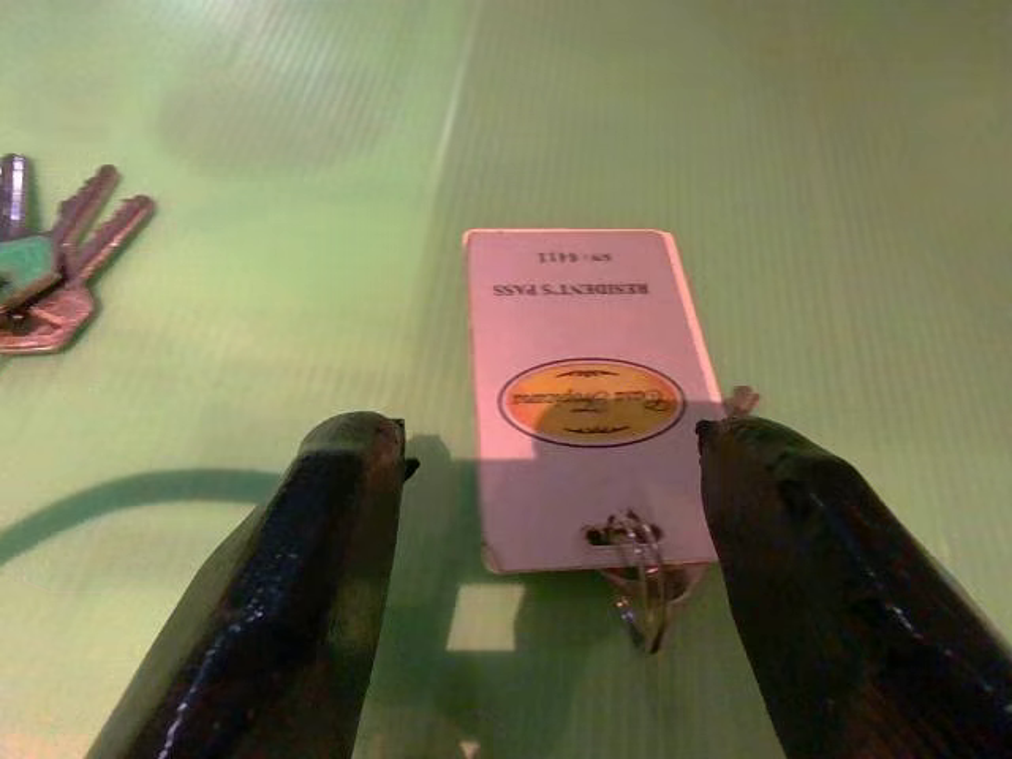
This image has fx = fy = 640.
Q1. How wide is the pass card at (x=587, y=389), for grasping purposes in centimetres?
A1. 4.8

Q2. Compute the depth of the pass card at (x=587, y=389) in camera coordinates. (Unit: centimetres)
A2. 12.3

